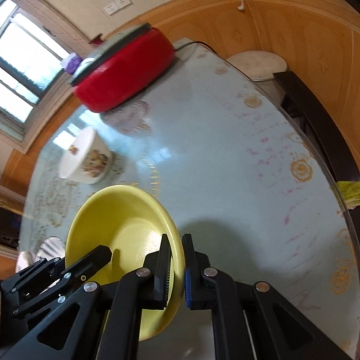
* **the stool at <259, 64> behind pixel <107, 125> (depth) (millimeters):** 477
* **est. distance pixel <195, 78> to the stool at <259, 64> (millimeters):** 948
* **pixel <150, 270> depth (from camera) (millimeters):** 77
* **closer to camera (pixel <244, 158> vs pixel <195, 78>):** pixel <244, 158>
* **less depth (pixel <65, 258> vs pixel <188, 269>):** pixel <188, 269>
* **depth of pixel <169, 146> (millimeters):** 247
